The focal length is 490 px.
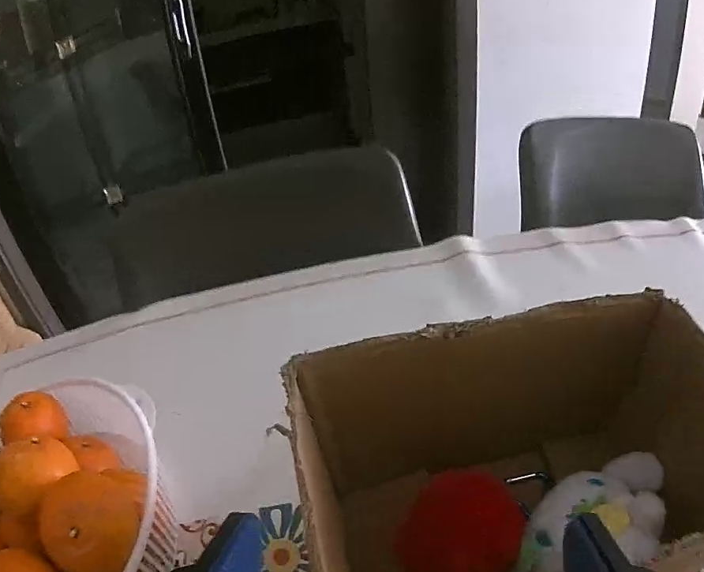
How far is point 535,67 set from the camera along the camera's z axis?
125.2cm

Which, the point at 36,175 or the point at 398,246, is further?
the point at 36,175

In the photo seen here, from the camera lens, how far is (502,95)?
1300mm

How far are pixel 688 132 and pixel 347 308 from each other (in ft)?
2.148

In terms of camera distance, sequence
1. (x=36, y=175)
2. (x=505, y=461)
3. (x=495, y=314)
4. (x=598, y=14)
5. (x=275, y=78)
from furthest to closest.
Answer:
1. (x=275, y=78)
2. (x=36, y=175)
3. (x=598, y=14)
4. (x=495, y=314)
5. (x=505, y=461)

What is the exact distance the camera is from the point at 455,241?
58.5 cm

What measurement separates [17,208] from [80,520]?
1523 mm

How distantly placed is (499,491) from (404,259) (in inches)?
13.70

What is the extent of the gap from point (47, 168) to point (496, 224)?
4.855 ft

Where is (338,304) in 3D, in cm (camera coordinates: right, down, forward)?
(-1.5, 2.0, 52.0)

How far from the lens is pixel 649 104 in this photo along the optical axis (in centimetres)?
265.3

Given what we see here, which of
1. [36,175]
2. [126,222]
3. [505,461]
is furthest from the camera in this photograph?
[36,175]

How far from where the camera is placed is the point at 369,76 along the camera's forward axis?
1471mm

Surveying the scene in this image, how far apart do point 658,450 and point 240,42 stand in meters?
3.131

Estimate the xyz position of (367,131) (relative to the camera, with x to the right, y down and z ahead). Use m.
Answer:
(0.040, -0.527, 1.588)

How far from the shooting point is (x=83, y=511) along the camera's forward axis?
0.762 feet

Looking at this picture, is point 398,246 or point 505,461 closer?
point 505,461

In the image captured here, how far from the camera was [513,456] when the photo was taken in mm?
335

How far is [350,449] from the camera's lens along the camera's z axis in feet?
0.970

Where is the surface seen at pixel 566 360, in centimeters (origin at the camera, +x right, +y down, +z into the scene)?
(13.2, 4.3, 27.7)

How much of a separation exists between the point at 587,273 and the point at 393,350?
368mm

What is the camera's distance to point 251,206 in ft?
1.843
